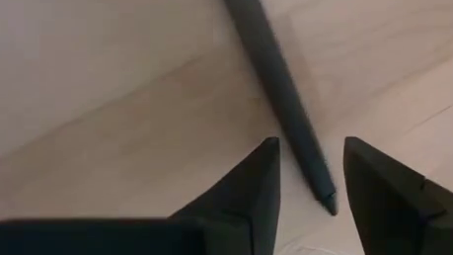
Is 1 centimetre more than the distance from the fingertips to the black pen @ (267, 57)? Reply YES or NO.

NO

